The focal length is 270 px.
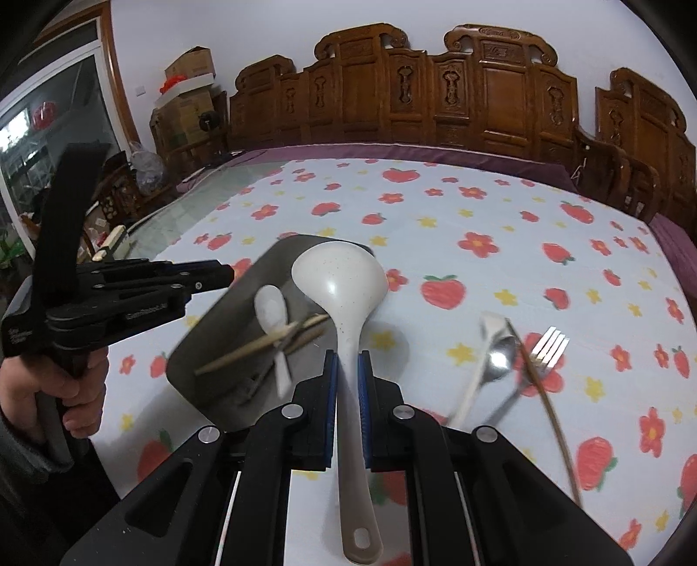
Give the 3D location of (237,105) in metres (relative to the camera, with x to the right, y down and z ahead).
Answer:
(-0.780, -1.335, 1.441)

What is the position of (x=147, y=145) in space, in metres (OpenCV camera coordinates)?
(-1.572, -1.164, 1.422)

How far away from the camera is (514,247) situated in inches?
12.19

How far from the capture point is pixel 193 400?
20.7cm

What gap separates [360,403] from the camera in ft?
0.295

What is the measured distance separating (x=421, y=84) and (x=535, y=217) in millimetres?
1005

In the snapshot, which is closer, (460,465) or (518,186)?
(460,465)

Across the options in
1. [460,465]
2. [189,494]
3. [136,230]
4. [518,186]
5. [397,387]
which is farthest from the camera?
[136,230]

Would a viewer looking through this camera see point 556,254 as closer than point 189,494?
No

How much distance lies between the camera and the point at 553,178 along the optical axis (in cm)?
71.4

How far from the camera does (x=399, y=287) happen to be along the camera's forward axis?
0.954ft

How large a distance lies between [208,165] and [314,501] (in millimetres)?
1841

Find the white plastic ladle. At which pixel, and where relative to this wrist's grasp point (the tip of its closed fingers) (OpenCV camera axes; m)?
(339, 279), offset (-0.005, -0.044, 0.007)

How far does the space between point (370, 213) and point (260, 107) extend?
1567 mm

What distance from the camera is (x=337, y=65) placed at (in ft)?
3.373

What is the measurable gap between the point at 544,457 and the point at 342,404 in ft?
0.582

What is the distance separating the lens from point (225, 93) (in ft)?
4.781

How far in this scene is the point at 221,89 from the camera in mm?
1446
